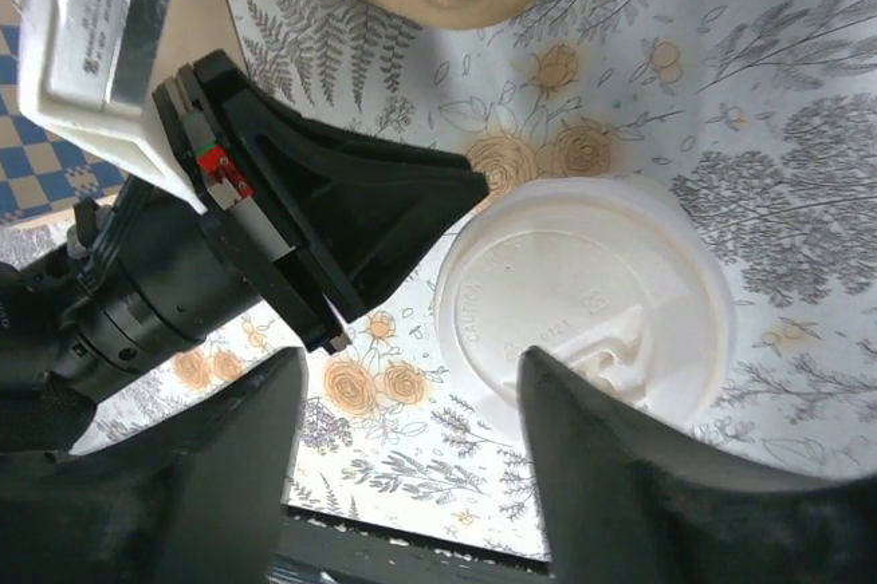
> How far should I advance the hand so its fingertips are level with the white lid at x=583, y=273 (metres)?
0.023 m
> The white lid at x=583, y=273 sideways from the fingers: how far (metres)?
0.048 m to the right
